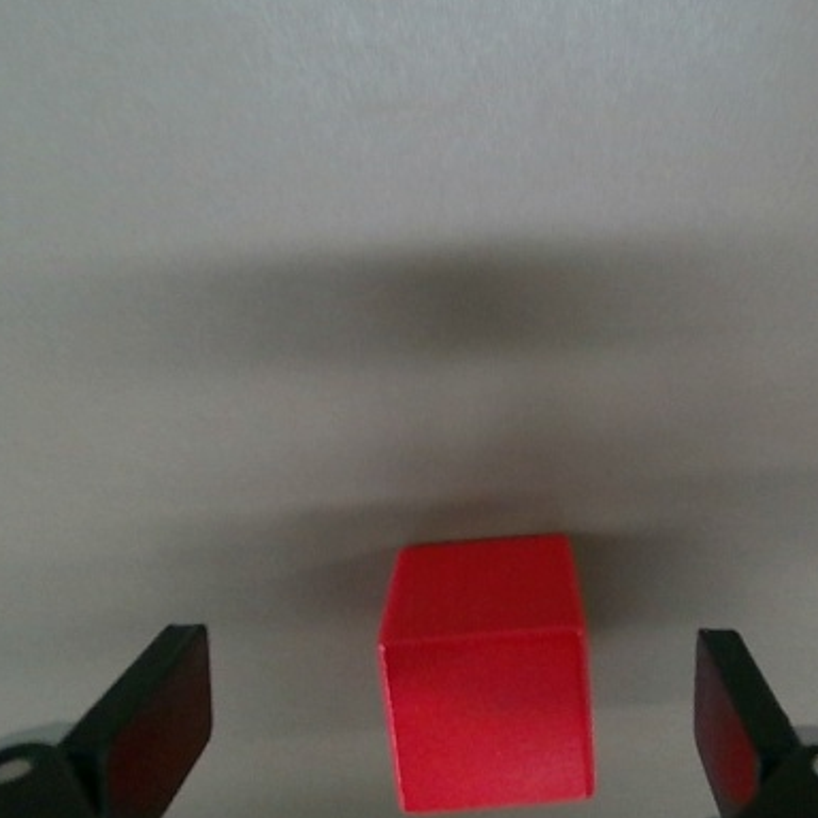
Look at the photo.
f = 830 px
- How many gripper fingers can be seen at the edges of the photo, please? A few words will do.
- Two gripper fingers
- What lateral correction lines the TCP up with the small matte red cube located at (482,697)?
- Just about 0.2 inches right.
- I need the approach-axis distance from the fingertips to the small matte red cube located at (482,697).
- Roughly 1.0 inches.
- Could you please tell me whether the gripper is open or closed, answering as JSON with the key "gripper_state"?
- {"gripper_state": "open"}
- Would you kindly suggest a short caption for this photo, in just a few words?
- Red cube on a grey surface
